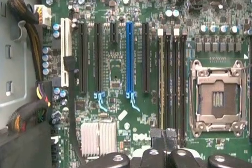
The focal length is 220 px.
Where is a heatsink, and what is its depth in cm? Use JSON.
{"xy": [98, 138], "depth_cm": 28.6}
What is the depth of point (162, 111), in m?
0.293
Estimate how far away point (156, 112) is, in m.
0.297
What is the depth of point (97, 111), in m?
0.295
